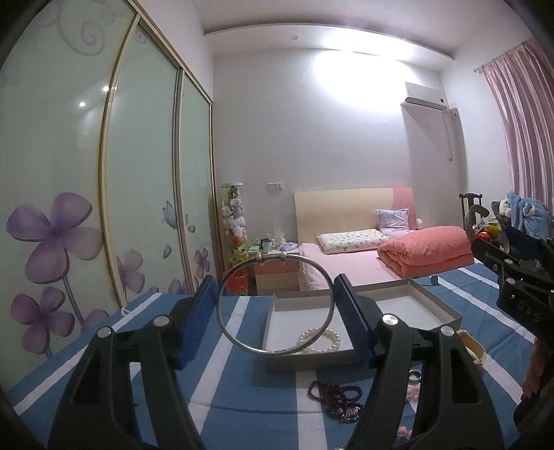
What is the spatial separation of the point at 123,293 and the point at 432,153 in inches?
134.29

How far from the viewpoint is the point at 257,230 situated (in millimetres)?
2369

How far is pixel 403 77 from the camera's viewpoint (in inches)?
81.88

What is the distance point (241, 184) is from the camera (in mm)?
2176

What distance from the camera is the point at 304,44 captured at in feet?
6.651

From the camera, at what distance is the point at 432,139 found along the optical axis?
216.4 centimetres

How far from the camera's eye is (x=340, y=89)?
7.104 ft

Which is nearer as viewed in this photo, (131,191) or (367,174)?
(131,191)

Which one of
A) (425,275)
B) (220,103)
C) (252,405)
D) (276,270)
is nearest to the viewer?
(252,405)

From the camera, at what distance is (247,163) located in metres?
2.306

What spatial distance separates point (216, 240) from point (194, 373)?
2123mm

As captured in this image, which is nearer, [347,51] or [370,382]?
[370,382]

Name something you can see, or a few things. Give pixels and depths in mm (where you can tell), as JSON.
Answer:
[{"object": "dark red bead bracelet", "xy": [337, 397]}, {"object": "thin silver bangle", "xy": [277, 352]}, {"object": "pearl bracelet", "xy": [320, 339]}, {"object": "nightstand", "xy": [277, 273], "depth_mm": 2045}]

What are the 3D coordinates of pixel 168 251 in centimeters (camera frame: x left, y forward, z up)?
(74.3, 131.6, -17.2)

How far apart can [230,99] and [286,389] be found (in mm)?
2738

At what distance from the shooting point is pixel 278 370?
0.247 meters

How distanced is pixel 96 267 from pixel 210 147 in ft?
6.330

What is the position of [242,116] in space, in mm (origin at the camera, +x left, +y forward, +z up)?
(399, 2251, 1294)
